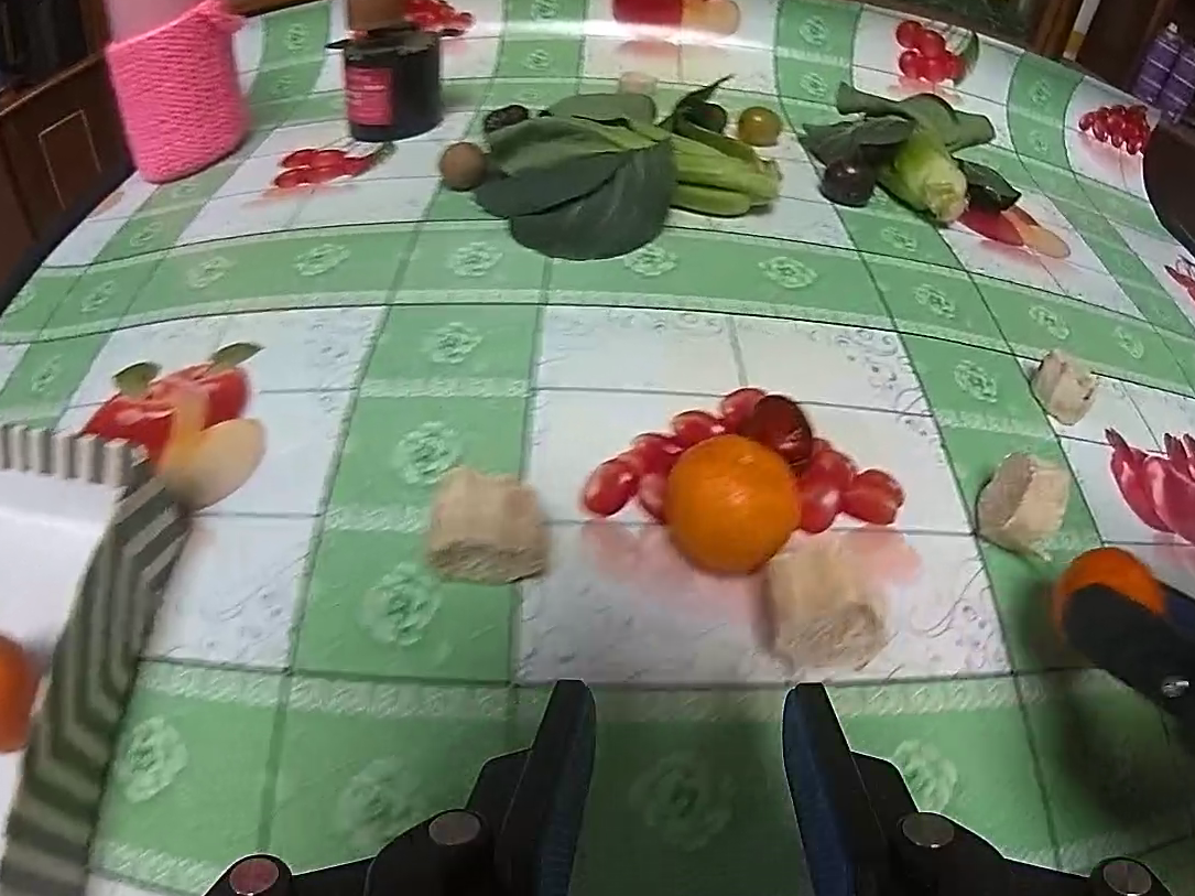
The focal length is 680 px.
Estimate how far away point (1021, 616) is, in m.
0.19
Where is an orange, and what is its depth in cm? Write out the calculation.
Location: (734, 492)
Edge pixels: (731, 435), (731, 573)
Span in the image = 573 - 435 = 138 px
Actual span ≈ 3.4 cm
Distance from the camera = focal length × actual span / span in the image = 680 × 3.4 / 138 = 16.8 cm
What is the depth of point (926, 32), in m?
0.38
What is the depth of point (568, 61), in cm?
37.6
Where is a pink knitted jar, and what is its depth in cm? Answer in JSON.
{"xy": [183, 108], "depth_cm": 24.0}
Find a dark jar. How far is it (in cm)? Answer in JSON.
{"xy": [397, 63], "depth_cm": 26.7}
